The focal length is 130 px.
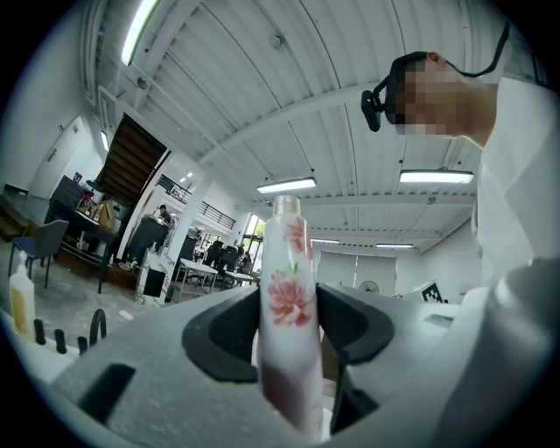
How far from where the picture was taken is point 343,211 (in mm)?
3202

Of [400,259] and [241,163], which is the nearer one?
[241,163]

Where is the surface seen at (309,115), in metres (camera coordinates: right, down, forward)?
(0.336, -1.322, 1.345)

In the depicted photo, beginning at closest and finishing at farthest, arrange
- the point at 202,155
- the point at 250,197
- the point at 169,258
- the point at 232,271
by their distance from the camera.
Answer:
the point at 169,258, the point at 202,155, the point at 232,271, the point at 250,197

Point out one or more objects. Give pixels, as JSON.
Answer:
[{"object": "bottle", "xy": [290, 305]}]

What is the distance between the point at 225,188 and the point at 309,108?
2.663m

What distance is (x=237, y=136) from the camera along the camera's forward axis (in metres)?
1.693

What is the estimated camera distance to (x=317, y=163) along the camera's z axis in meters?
2.054

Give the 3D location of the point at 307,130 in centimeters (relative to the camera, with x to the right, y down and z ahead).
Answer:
(34.6, -124.0, 156.0)

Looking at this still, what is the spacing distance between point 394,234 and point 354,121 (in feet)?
12.115

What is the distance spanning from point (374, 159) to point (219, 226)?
19.085 ft

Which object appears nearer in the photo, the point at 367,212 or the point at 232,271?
the point at 367,212

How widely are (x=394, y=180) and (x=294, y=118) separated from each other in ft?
6.259

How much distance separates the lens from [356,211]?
3013 mm

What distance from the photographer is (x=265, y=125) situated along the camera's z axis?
1443 millimetres

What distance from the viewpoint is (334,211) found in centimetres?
331.7

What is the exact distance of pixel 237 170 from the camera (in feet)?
8.995

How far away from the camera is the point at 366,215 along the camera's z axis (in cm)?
307.1
